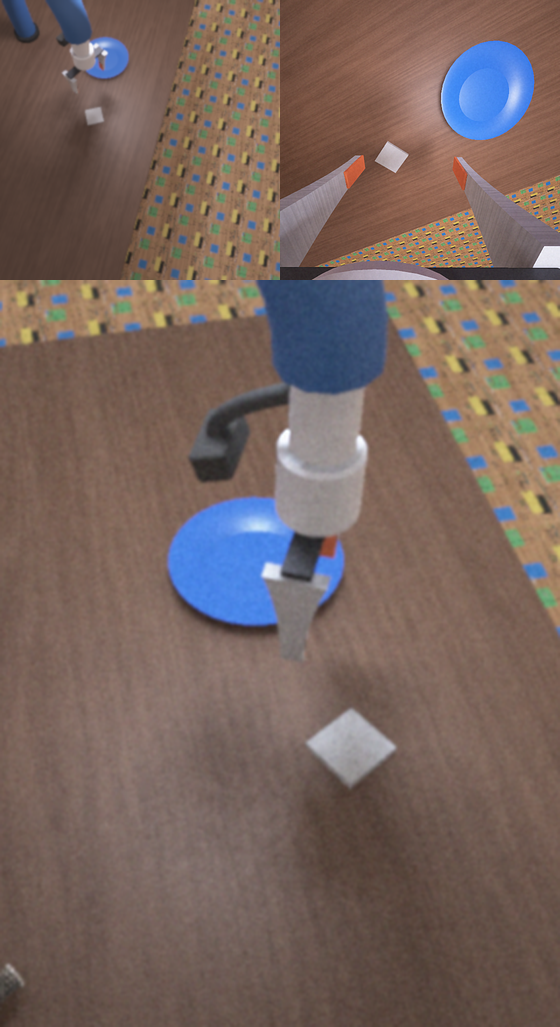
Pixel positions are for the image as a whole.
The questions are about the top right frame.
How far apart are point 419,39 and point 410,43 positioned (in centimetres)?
1.8

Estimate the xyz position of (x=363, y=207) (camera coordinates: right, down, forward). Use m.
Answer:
(-0.149, 0.178, 0.312)

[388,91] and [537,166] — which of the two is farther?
[537,166]

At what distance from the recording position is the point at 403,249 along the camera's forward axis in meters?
1.36

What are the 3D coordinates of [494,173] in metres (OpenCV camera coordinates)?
(0.181, 0.081, 0.287)

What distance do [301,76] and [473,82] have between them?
32.0cm

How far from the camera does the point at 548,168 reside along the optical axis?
0.29 m

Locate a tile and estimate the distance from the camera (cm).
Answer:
[391,157], 26.2 cm

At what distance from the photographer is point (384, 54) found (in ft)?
0.69

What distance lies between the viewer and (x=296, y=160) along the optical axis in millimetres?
269

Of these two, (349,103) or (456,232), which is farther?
(456,232)

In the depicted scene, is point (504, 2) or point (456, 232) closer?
point (504, 2)

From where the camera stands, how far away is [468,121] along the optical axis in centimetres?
24.1

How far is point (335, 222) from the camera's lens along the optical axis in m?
0.33

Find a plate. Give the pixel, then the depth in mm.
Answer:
(487,90), 226 mm

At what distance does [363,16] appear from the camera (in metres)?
0.19

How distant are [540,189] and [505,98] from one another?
1456 millimetres

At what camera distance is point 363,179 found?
0.29 m

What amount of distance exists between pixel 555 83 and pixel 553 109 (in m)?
0.05
